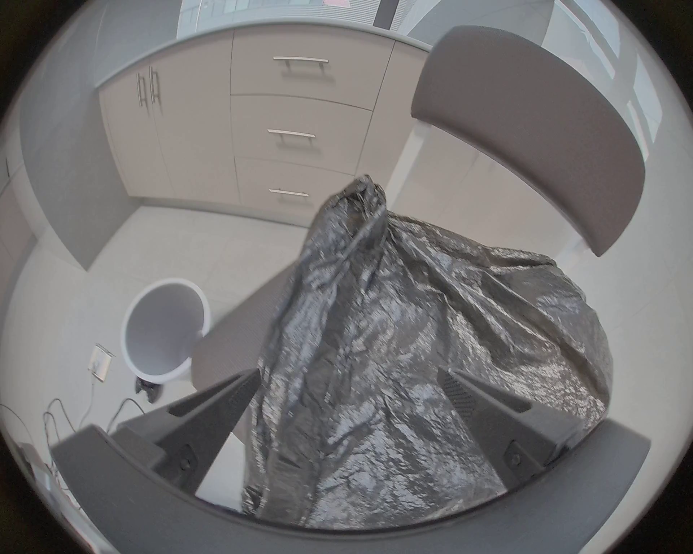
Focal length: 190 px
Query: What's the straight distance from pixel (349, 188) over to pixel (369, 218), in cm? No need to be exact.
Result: Estimated: 7 cm.
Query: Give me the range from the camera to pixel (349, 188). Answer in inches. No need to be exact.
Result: Maybe 10 in.
